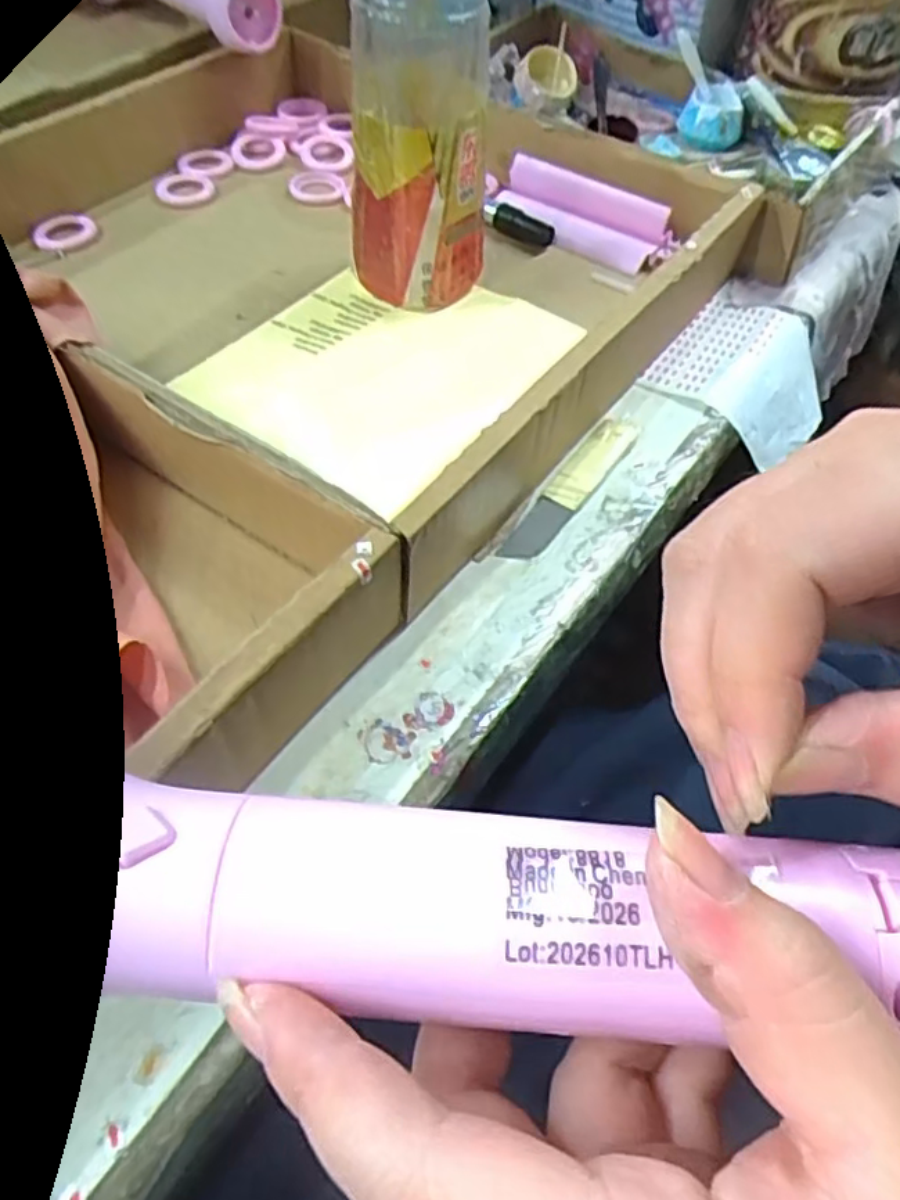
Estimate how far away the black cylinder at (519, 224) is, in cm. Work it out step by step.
Opposite edges: (484, 207), (553, 243)
Actual size: about 5.0 cm
Apparent size = sqrt((553 - 484)^2 + (243 - 207)^2) = 78 px
Focal length: about 780 px
Depth = focal length * actual size / apparent size = 780 * 5.0 / 78 = 50.0 cm
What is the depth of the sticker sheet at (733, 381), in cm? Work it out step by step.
Opposite edges: (684, 328), (818, 427)
Actual size: about 9.7 cm
Apparent size = sqrt((818 - 684)^2 + (427 - 328)^2) = 167 px
Depth = focal length * actual size / apparent size = 780 * 9.7 / 167 = 45.3 cm
